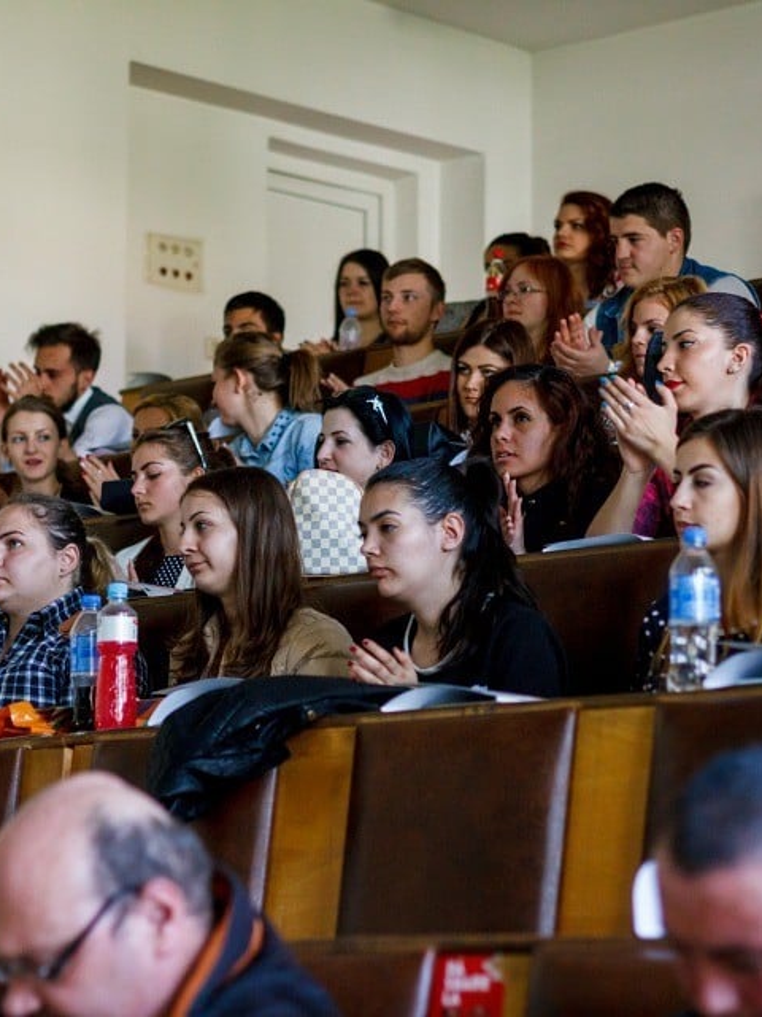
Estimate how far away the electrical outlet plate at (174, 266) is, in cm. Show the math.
Endpoints: (174, 235), (174, 290)
Actual size ≈ 19.3 cm
Size in pixels = 290 − 235 = 55 px
Focal length ≈ 2010 px
Depth = focal length × actual size ÷ size in pixels = 2010 × 19.3 ÷ 55 = 705.3 cm
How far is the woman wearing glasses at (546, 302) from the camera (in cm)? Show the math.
Endpoints: (536, 255), (543, 361)
Actual size ≈ 28.1 cm
Size in pixels = √((543 − 536)² + (361 − 255)²) = 106 px
Depth = focal length × actual size ÷ size in pixels = 2010 × 28.1 ÷ 106 = 532.8 cm
